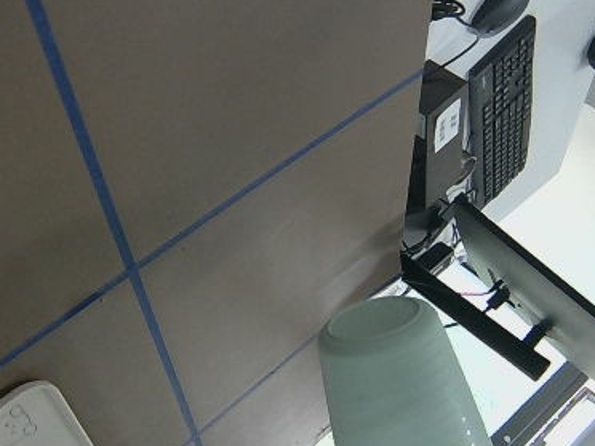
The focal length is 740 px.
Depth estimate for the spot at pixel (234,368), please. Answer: 97.1cm.
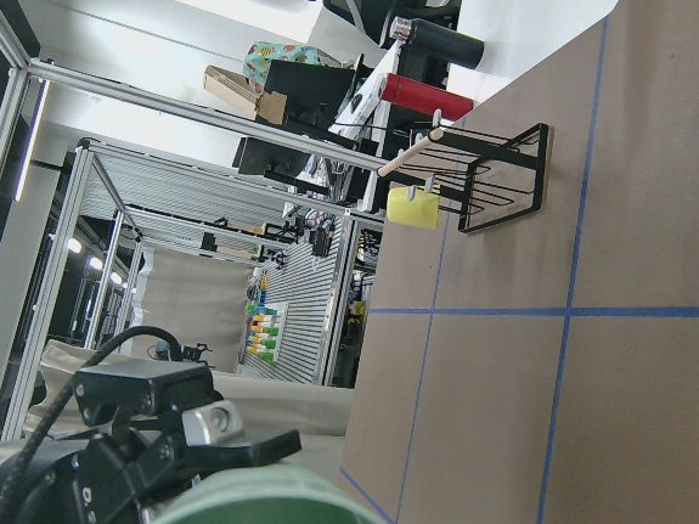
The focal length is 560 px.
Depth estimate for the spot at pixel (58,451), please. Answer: 28.0cm.
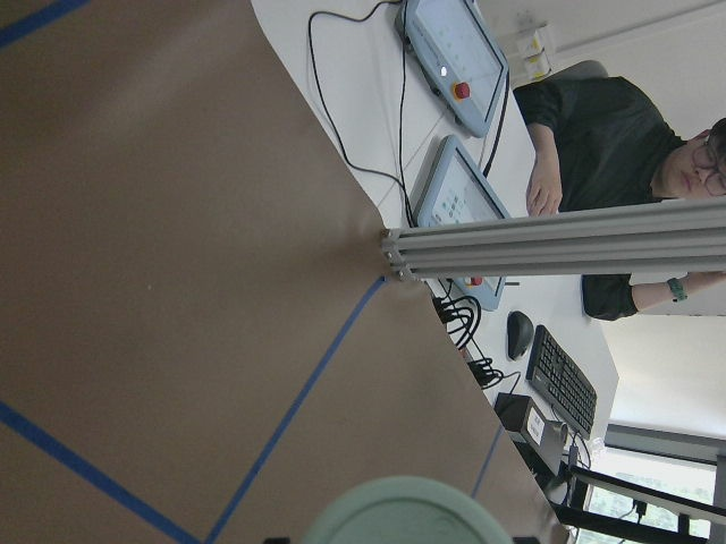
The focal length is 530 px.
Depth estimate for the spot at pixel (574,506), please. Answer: 129.1cm.
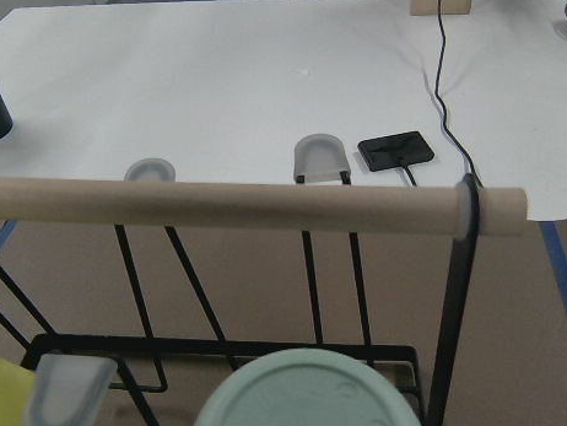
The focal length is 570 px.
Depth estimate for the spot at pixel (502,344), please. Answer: 33.0cm.
